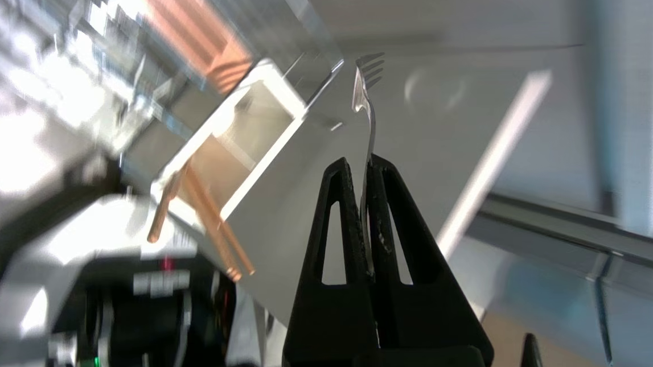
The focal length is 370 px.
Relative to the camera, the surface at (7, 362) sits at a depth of 22 inches.
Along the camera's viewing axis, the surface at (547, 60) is 15 inches out.
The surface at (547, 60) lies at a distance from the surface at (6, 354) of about 33 inches.
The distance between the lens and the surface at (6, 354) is 22 inches.
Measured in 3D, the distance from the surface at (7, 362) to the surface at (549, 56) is 33 inches.
